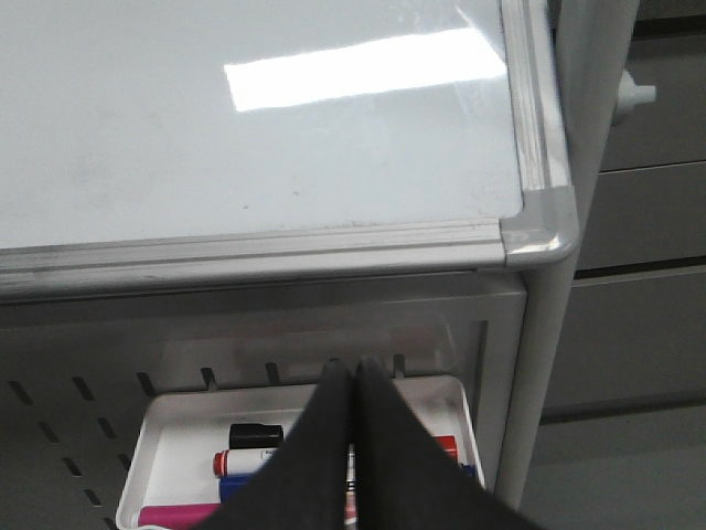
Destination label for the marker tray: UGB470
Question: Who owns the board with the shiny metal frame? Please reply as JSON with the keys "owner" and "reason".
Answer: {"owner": null, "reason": "The photo doesn't show who owns the board."}

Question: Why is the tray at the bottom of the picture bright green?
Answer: It isn't green; it's white.

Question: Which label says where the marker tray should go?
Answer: The marker tray should go to UGB470.

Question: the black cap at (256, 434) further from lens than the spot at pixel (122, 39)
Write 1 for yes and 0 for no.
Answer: 1

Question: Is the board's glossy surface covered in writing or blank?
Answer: Blank in the part that shows

